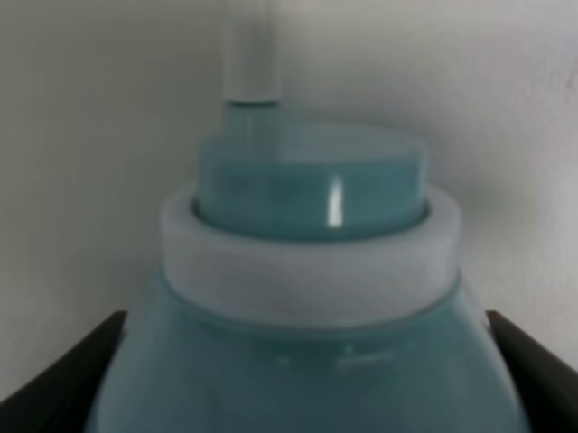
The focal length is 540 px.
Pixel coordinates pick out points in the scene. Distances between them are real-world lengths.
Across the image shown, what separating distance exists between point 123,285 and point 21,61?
0.061 meters

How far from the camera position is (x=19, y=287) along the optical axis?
153 millimetres

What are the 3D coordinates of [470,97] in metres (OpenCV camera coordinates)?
(0.039, -0.026, 0.116)

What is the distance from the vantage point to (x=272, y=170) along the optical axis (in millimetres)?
129

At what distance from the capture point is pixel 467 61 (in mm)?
113

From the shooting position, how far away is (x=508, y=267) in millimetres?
127

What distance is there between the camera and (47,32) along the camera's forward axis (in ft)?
0.419

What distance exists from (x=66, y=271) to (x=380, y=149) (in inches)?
3.55

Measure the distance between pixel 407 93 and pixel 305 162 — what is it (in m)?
0.028

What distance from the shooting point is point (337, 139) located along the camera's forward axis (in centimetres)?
12.6

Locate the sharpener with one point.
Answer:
(307, 271)

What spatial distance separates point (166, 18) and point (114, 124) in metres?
0.029

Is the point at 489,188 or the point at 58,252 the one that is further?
the point at 58,252

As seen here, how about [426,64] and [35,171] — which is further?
[35,171]

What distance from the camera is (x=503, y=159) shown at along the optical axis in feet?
0.394

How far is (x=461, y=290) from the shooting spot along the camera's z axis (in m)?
0.132

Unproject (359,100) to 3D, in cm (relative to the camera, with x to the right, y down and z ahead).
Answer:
(1.6, -2.7, 12.1)
